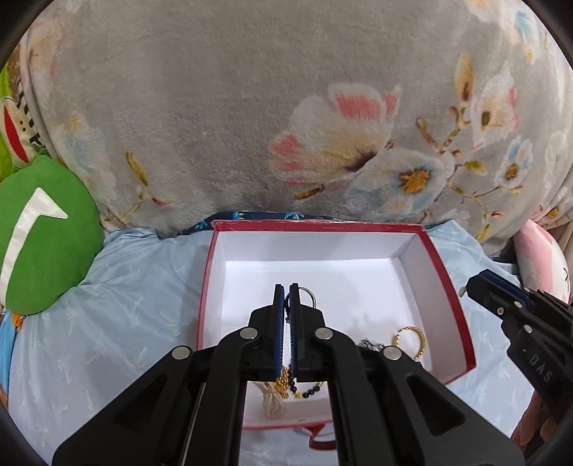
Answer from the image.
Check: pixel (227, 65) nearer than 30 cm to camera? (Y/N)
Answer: Y.
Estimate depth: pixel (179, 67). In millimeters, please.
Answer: The camera is 184 mm from pixel (179, 67).
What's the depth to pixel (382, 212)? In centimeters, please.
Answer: About 40.9 cm.
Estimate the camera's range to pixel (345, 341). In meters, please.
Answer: 0.073 m.
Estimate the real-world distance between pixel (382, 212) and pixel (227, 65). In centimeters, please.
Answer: I'd say 36.9 cm.
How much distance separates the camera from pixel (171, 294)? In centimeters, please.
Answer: Estimated at 30.2 cm.
